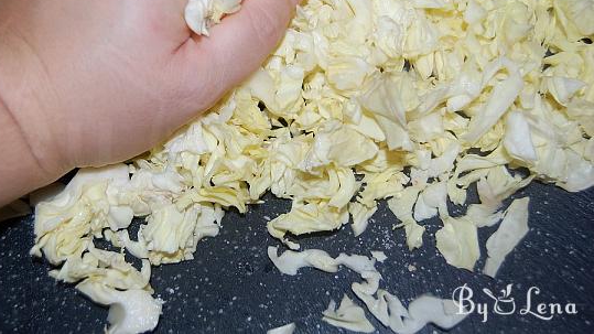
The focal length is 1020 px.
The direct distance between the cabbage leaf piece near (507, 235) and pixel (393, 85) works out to 3 in.
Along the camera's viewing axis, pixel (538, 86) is 16 in out.
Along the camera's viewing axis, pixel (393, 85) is 15 in out.
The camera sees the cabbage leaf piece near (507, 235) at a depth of 16 in.
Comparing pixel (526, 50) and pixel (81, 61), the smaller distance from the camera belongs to pixel (81, 61).
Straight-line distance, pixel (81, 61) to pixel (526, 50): 7 in.
